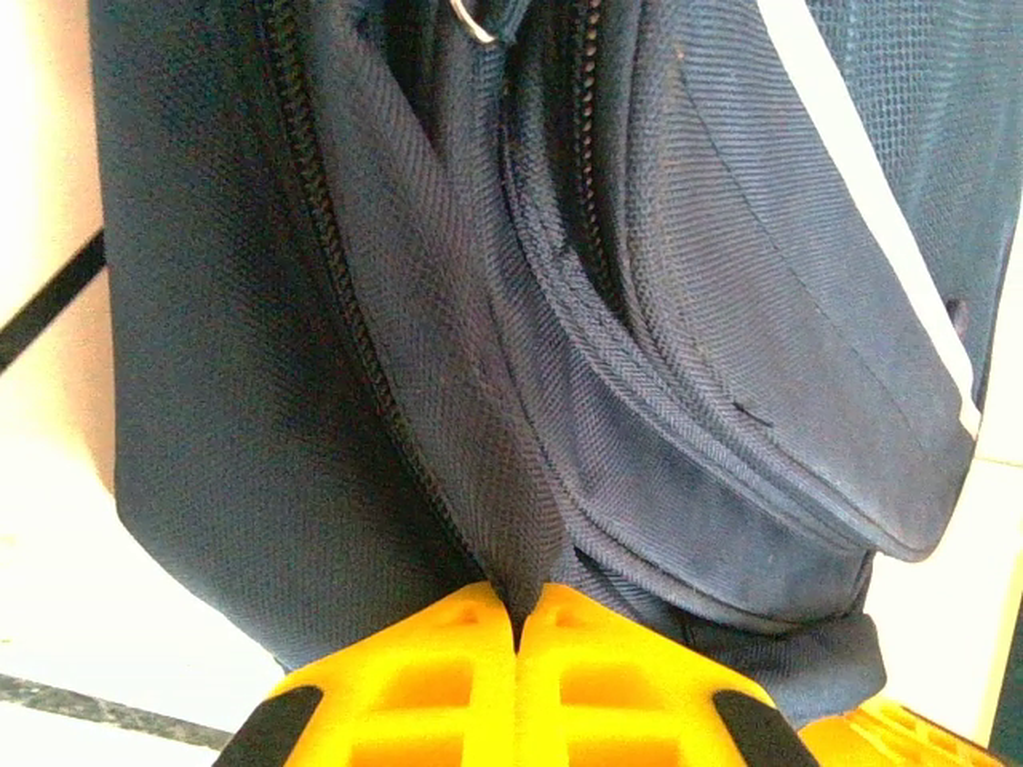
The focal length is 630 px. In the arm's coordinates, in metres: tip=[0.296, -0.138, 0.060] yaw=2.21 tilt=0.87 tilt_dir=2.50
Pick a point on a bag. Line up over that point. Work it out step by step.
Bag: at (517, 294)
Spot straight below the gripper: (441, 578)
Error right in the picture ≈ 0.015 m
Error up in the picture ≈ 0.046 m
Picture right, in the arm's axes = (cos(yaw), sin(yaw)) = (cos(2.21), sin(2.21)) = (-0.597, 0.803)
Picture up, in the arm's axes = (-sin(yaw), cos(yaw)) = (-0.803, -0.597)
Move = error right * picture right + error up * picture up = 0.015 * (-0.597, 0.803) + 0.046 * (-0.803, -0.597) = (-0.046, -0.015) m
Goal = tip + move = (0.296, -0.138) + (-0.046, -0.015) = (0.250, -0.153) m
Length of the move = sqrt((-0.046)^2 + (-0.015)^2) = 0.048 m
Already lined up (within 0.02 m)? 0.048 >= 0.02, so no
